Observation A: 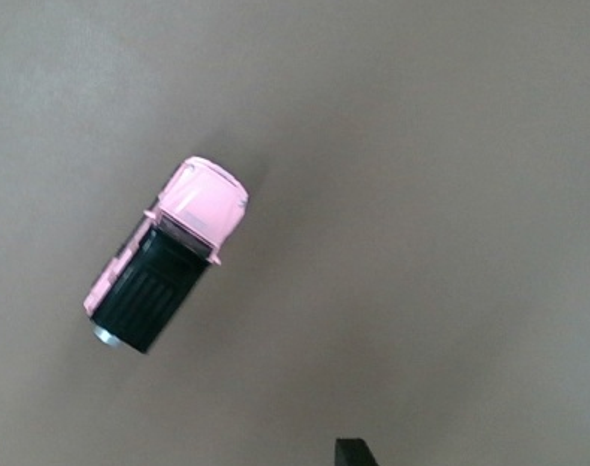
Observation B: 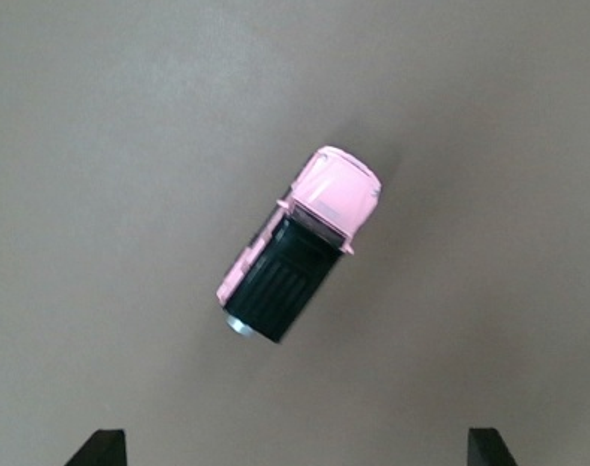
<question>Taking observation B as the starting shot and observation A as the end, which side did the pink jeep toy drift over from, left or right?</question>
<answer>right</answer>
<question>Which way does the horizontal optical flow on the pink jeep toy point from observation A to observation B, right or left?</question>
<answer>right</answer>
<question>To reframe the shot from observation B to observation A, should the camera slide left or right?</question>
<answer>right</answer>
